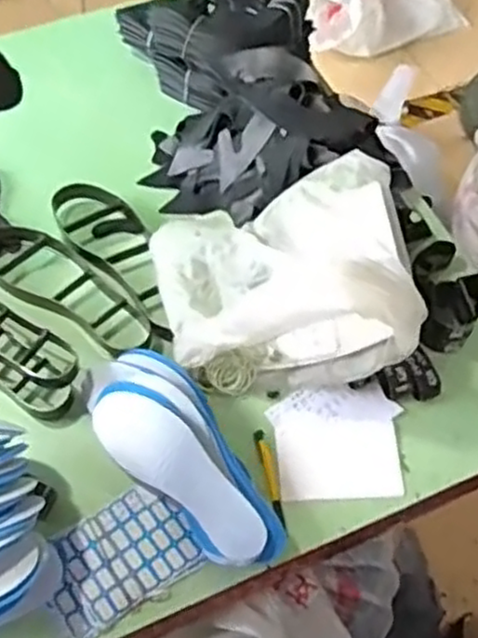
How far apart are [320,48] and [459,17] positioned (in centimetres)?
49.5

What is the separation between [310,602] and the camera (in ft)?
2.849

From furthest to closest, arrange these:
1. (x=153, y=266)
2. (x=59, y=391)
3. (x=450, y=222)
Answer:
(x=450, y=222) → (x=153, y=266) → (x=59, y=391)

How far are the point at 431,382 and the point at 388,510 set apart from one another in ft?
0.598

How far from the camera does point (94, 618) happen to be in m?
0.762

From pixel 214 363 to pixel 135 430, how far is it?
141 mm

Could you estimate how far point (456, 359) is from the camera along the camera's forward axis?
984mm

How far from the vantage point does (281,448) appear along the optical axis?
902mm

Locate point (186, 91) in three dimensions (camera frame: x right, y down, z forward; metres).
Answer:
(-0.087, -0.369, 1.208)

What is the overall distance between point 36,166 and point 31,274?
0.723ft

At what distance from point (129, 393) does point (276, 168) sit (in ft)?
1.263

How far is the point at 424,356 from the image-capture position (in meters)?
0.944

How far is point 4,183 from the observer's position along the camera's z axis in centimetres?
112.5

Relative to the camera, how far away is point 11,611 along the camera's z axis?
70.1 cm

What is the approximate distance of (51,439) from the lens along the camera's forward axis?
0.879m

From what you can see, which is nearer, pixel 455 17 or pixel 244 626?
pixel 244 626

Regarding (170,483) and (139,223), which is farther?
(139,223)

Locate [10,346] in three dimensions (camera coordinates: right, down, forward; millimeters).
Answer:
(-309, 38, 958)

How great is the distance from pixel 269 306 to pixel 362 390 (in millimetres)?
181

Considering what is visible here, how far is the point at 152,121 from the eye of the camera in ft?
4.251

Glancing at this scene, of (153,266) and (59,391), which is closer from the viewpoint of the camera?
(59,391)

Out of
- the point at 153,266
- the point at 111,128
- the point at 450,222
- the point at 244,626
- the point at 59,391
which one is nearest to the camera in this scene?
the point at 244,626

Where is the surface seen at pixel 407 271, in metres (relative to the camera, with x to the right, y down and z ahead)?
(0.205, -0.056, 0.880)
